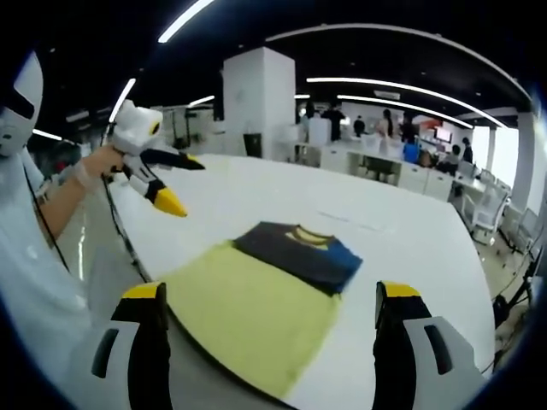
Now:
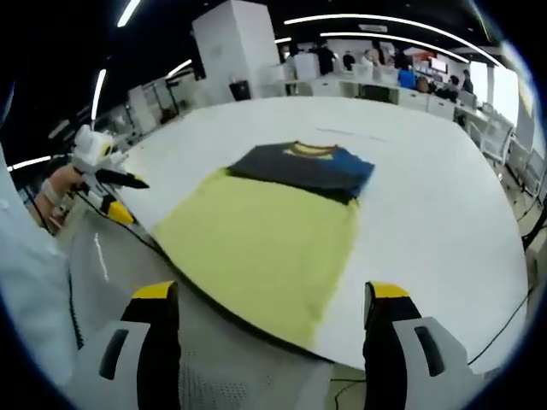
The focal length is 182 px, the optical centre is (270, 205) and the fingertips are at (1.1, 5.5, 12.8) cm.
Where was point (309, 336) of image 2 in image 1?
[285, 391]
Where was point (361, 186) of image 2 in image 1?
[346, 281]
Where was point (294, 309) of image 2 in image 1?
[276, 372]
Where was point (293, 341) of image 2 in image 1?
[272, 393]
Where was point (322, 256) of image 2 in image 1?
[304, 338]
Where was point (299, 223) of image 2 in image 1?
[289, 308]
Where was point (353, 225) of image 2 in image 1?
[333, 315]
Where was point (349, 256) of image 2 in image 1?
[326, 340]
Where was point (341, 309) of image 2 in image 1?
[312, 377]
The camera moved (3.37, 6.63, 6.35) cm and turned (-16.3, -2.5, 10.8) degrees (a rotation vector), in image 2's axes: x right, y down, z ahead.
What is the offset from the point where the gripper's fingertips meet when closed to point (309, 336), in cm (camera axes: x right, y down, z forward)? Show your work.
Same point in image 1: (285, 391)
Lens distortion: too large to triangulate
Depth by eye ≈ 16.3 cm
Right of the camera ≈ 4.5 cm
Down from the camera ≈ 14.8 cm
From the fingertips = (right, down, depth) - fingertips = (4.5, 14.8, 16.3) - (1.1, 5.5, 12.8) = (3.4, 9.3, 3.5) cm
Would the fingertips close on that exact spot? no
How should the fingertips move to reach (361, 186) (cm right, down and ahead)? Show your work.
Same point in image 1: (346, 281)
Lens distortion: too large to triangulate
Depth by eye ≈ 31.2 cm
Right of the camera ≈ 17.2 cm
Down from the camera ≈ -3.6 cm
From the fingertips = (right, down, depth) - fingertips = (17.2, -3.6, 31.2) - (1.1, 5.5, 12.8) = (16.1, -9.1, 18.4) cm
Would the fingertips close on that exact spot? no
